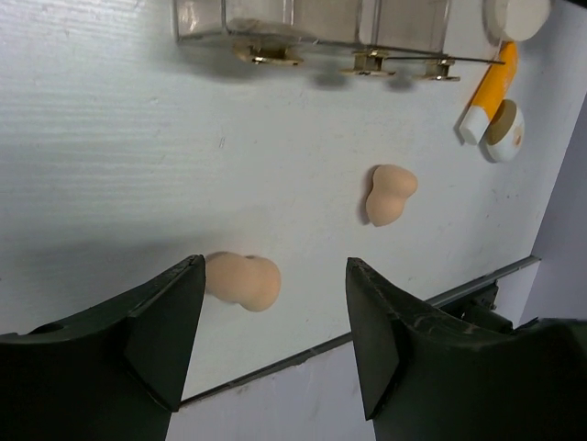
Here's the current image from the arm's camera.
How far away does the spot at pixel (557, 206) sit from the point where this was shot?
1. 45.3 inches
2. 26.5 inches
2.
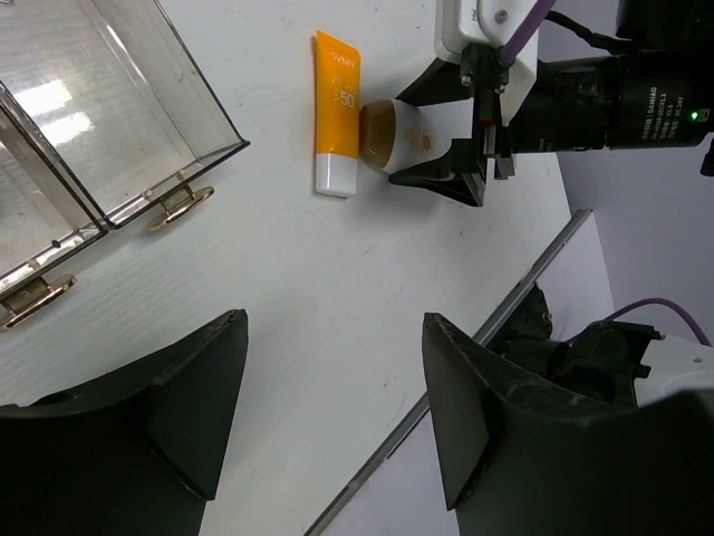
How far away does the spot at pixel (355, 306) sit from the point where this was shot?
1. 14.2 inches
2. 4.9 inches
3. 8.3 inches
1.
